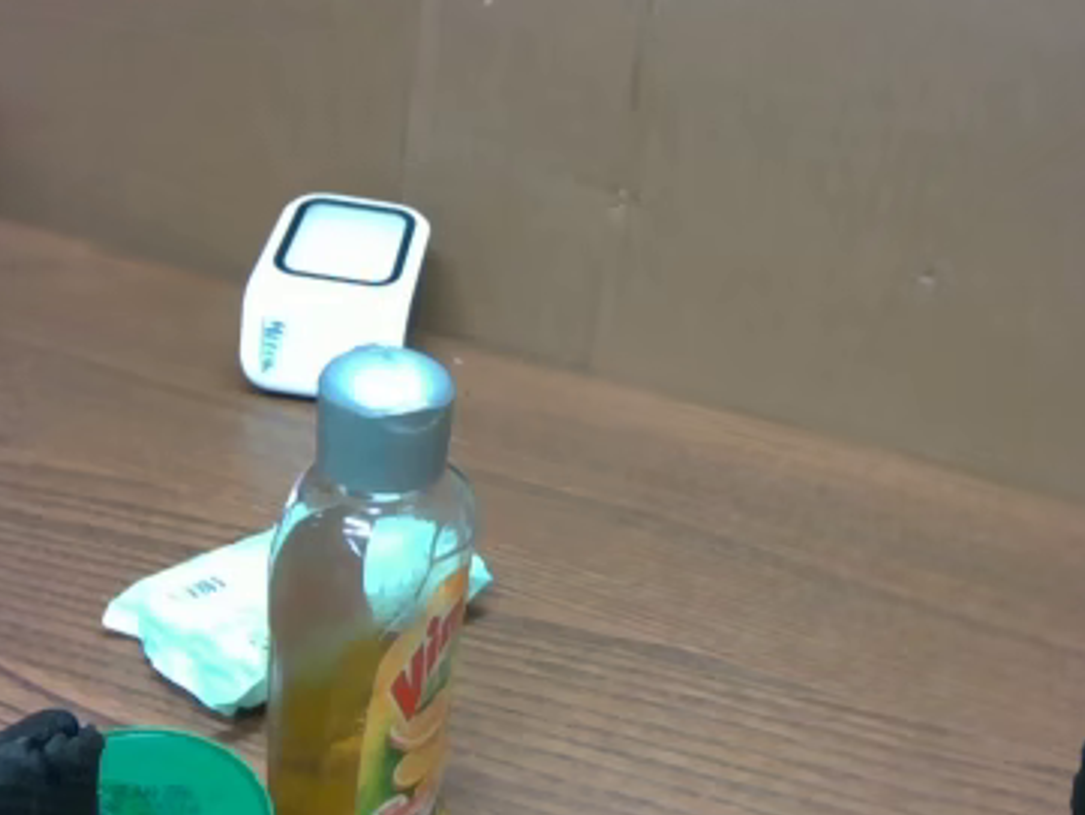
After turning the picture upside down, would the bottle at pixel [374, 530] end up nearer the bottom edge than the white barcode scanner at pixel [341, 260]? no
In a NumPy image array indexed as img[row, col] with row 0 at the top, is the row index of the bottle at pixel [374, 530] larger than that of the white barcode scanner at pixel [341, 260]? yes
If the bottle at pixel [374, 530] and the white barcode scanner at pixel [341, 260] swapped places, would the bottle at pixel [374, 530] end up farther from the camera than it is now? yes
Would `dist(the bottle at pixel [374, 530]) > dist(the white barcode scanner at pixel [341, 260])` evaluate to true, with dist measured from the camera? no
